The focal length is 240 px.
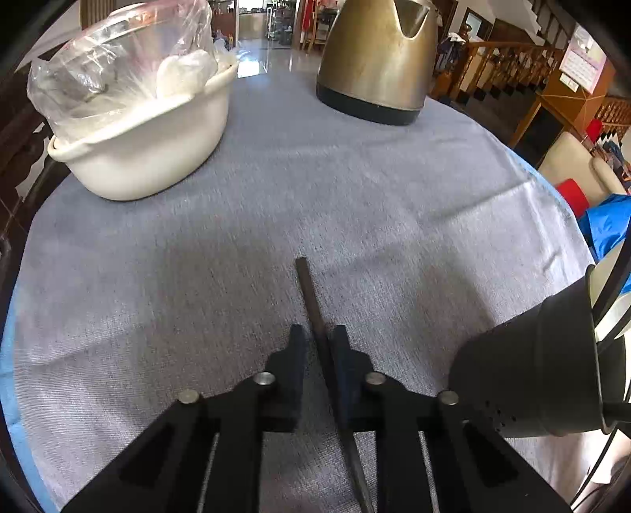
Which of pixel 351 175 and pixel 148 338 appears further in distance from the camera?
pixel 351 175

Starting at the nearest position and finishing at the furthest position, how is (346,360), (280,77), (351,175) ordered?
1. (346,360)
2. (351,175)
3. (280,77)

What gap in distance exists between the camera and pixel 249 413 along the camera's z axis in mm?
61

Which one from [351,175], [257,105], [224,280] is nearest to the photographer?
[224,280]

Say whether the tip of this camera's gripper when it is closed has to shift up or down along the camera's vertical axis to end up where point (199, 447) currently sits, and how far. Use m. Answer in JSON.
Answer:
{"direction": "down", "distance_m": 0.017}

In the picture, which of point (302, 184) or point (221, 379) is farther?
point (302, 184)

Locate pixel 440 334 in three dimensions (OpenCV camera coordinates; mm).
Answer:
(81, 41, 138)

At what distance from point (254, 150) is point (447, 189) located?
19.4cm

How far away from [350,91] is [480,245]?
229 millimetres

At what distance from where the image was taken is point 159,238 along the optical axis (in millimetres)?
144

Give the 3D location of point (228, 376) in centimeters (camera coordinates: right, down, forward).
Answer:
(-4.5, 5.5, 11.2)

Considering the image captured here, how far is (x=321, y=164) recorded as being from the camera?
0.650ft

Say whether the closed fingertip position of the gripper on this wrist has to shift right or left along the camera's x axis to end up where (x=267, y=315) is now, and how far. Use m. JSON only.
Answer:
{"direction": "left", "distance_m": 0.026}

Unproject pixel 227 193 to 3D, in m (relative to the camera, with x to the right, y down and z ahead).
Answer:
(-0.067, -0.059, 0.170)

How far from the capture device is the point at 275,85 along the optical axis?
290 millimetres

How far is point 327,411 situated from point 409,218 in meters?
0.152

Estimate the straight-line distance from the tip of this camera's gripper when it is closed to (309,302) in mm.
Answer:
18

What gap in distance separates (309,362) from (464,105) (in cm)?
317.1

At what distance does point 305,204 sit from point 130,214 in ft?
0.472

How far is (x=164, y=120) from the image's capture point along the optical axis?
10.4 cm

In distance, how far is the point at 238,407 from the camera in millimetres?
63

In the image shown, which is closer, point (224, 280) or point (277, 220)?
point (224, 280)

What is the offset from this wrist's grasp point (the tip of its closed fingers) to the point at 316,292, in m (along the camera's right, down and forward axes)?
(0.001, -0.022, 0.011)

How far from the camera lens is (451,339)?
0.450 ft

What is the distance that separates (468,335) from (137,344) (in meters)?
0.214

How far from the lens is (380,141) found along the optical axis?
235 millimetres

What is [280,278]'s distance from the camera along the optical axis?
0.468ft
